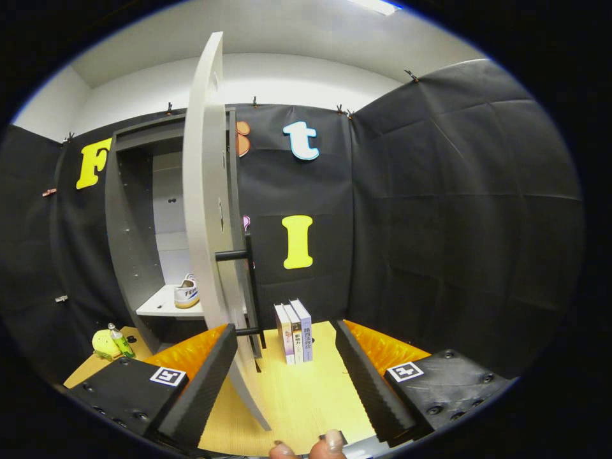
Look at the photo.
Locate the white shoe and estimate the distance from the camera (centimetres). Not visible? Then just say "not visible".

[186, 292], 51.2 cm

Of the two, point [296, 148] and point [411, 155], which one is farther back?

point [296, 148]

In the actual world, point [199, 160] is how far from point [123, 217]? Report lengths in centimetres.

56.8

